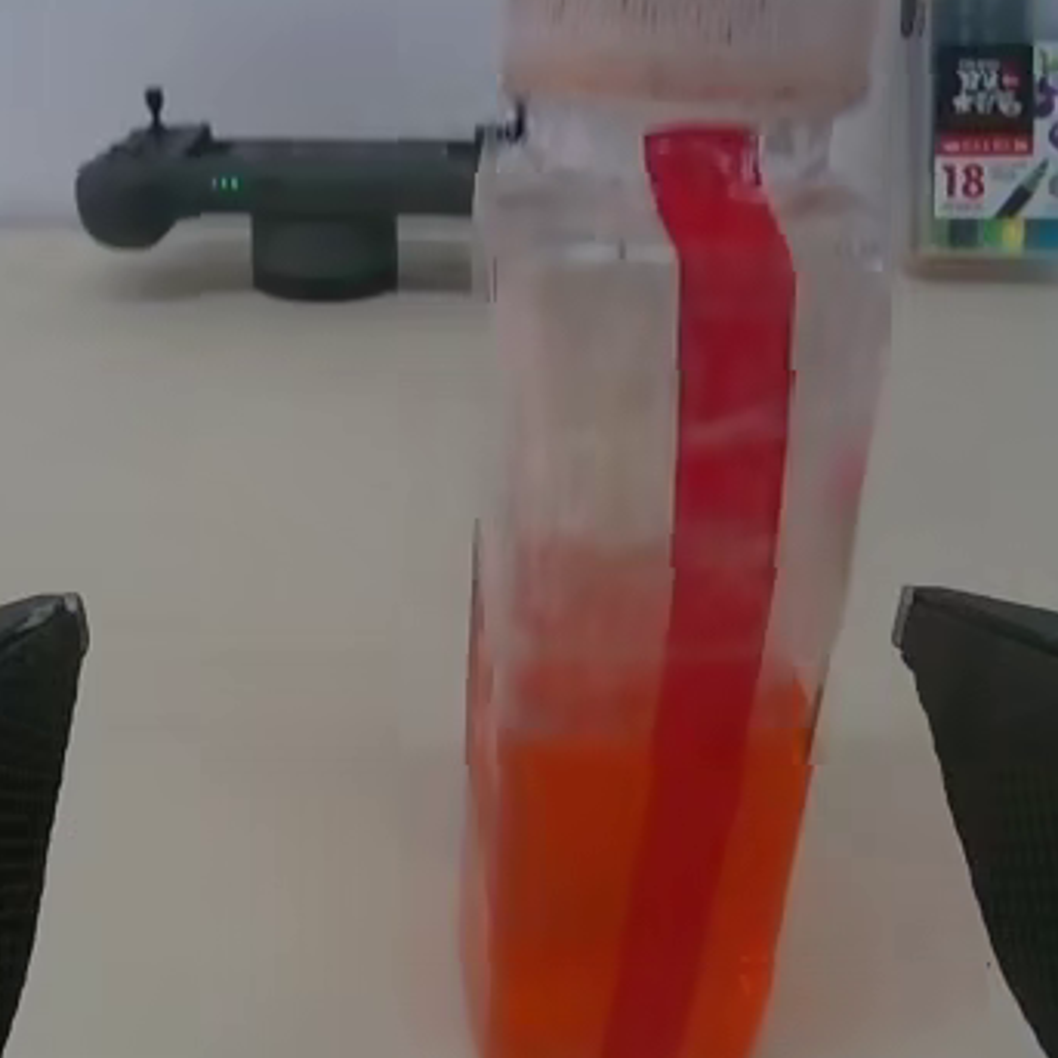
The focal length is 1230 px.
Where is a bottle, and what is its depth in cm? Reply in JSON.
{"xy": [683, 272], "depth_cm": 12.1}
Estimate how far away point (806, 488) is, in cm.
13.1
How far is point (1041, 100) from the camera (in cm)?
52.5
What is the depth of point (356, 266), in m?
0.512
